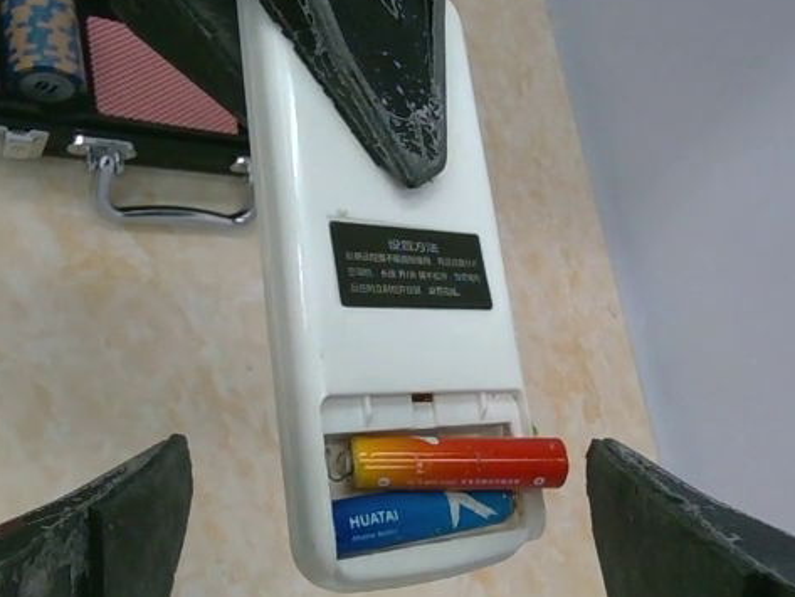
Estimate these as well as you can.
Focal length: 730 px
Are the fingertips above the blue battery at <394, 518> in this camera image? Yes.
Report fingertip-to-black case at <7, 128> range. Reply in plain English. My estimate: 32.3 centimetres.
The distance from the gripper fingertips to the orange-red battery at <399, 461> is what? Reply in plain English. Looks like 1.8 centimetres.
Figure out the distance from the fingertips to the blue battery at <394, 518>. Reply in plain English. 2.0 centimetres, roughly.
